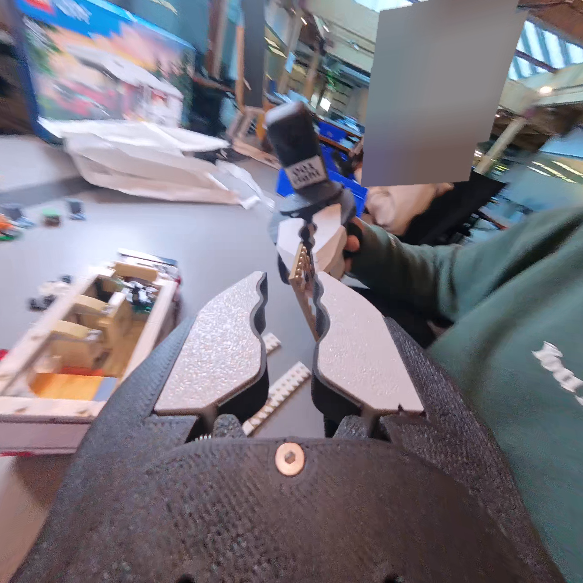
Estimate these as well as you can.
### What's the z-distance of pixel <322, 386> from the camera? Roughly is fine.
7 centimetres, roughly.

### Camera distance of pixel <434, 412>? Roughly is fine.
6 centimetres.

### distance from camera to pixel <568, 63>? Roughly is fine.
414 centimetres, roughly.

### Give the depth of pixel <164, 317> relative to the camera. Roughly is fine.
Close to 18 centimetres.

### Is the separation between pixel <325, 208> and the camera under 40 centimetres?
yes

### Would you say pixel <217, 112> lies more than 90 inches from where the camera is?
yes

